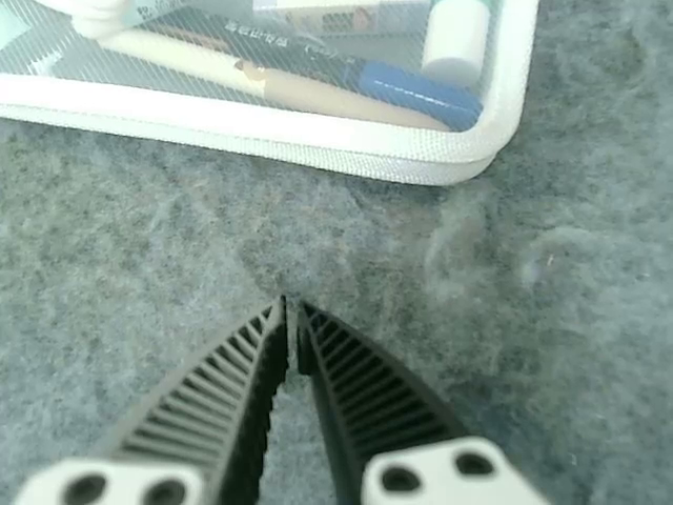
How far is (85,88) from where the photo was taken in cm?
17.2

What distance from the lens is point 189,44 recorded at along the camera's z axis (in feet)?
0.610

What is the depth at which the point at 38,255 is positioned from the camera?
7.40 inches

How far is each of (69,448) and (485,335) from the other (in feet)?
0.500

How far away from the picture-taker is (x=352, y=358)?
0.372 feet

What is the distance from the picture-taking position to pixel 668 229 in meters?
0.159

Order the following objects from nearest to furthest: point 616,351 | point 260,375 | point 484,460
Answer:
point 484,460 < point 260,375 < point 616,351

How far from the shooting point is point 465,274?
16.4cm

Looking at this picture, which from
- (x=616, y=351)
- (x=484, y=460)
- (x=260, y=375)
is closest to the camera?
(x=484, y=460)

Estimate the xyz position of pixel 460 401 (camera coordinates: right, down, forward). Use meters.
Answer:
(0.040, 0.047, 0.155)

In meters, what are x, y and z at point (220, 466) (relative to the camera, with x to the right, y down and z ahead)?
(-0.020, 0.035, 0.081)

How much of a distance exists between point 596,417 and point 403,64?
0.139m

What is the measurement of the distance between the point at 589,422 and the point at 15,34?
0.262 meters

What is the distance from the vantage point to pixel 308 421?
0.163 metres

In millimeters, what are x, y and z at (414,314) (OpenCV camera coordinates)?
(27, 20, 165)

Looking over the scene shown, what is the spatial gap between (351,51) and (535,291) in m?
0.111

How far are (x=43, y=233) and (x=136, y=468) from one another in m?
0.149

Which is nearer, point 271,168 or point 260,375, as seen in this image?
point 260,375

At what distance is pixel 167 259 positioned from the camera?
0.182 meters

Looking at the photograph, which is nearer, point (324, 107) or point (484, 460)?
point (484, 460)

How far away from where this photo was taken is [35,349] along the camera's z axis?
0.180 m

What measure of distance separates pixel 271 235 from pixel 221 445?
0.336 ft

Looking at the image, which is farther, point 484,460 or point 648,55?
point 648,55
